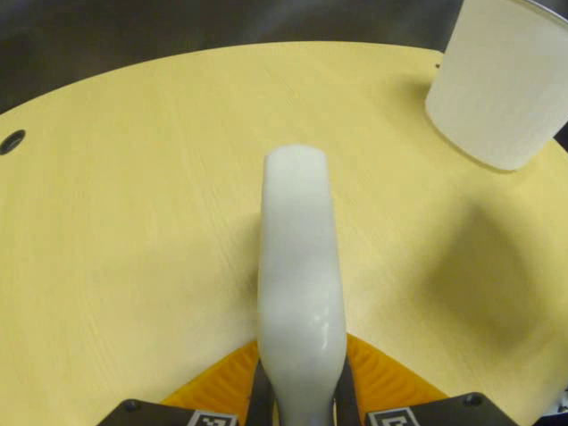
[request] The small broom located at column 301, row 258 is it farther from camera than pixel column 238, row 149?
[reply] No.
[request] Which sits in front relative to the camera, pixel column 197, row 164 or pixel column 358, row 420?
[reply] Pixel column 358, row 420 is in front.
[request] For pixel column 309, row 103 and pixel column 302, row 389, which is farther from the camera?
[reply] Pixel column 309, row 103 is farther.
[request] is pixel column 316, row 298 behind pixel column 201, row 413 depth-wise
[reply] Yes.
